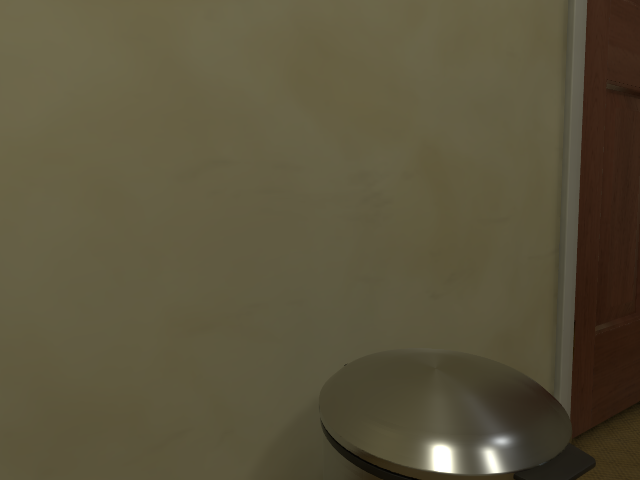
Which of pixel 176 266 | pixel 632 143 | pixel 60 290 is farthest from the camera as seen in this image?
pixel 632 143

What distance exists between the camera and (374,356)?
508 mm

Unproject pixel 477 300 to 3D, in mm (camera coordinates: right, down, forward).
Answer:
(284, 109, 751)

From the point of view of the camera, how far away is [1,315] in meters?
0.398

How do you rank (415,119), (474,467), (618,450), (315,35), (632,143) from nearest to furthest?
(474,467) → (315,35) → (415,119) → (618,450) → (632,143)

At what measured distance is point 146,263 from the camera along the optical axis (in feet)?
1.512

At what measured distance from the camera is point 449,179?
2.269 ft

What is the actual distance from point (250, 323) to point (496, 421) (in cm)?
29.9

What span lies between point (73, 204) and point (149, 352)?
17.9 cm

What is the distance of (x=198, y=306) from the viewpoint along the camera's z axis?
494mm

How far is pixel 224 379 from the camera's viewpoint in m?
0.517

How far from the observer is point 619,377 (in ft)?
3.466

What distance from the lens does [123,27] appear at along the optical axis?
0.432 meters

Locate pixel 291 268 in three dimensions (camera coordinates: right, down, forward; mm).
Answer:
(-38, 38, 553)

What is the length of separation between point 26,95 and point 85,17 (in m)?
0.098

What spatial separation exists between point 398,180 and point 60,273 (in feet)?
1.495

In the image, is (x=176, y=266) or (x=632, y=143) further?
(x=632, y=143)

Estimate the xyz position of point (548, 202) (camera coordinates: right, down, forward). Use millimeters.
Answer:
(460, -76, 839)

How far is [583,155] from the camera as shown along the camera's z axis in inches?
35.24

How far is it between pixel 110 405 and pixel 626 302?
1169mm

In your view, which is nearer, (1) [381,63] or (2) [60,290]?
(2) [60,290]

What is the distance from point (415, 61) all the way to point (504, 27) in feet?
0.746

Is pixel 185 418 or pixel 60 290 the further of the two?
pixel 185 418
